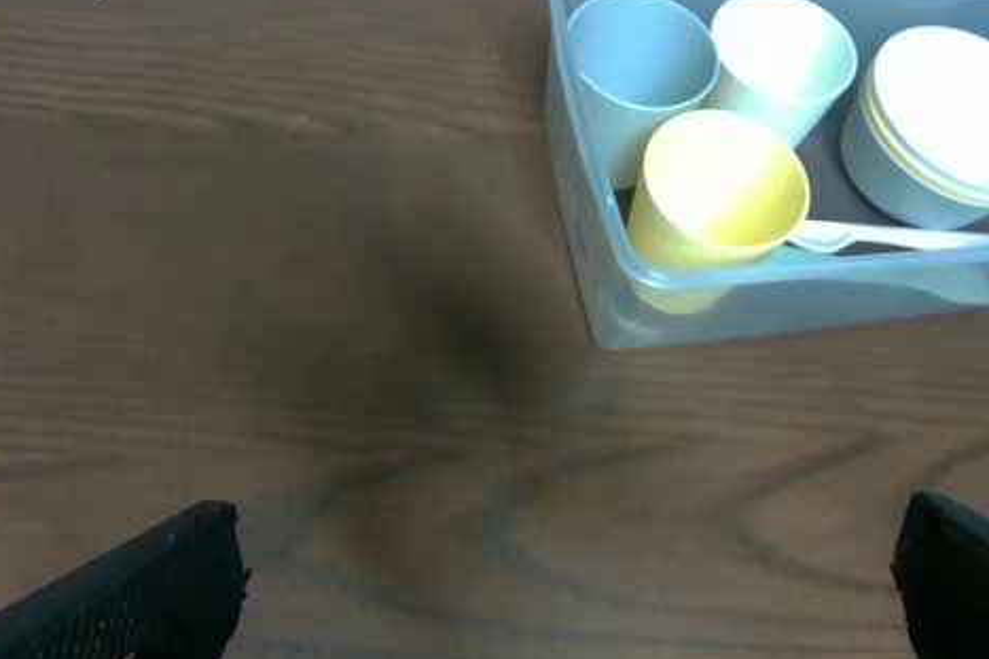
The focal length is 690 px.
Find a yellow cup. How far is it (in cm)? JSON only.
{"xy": [723, 191], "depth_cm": 33.9}
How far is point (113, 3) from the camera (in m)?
0.40
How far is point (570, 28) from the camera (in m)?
0.34
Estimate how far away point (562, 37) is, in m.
0.32
